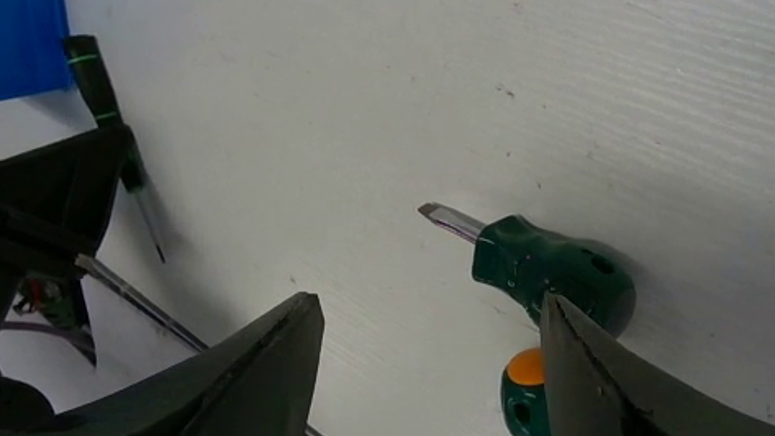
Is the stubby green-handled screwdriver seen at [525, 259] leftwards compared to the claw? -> no
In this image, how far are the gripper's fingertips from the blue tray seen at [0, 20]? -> About 366mm from the blue tray seen at [0, 20].
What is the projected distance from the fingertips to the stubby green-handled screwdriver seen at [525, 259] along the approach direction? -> The stubby green-handled screwdriver seen at [525, 259] is 57mm ahead.
